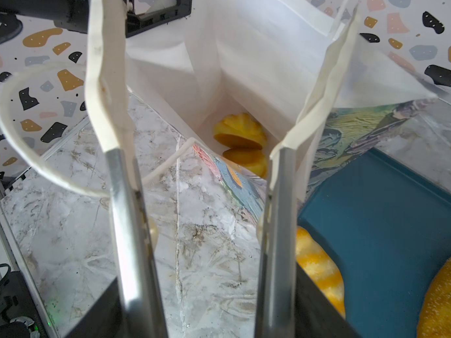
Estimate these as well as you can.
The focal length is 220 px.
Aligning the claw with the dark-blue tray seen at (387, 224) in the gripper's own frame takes 263 mm right and 163 mm down.
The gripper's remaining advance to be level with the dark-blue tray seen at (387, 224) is 173 mm.
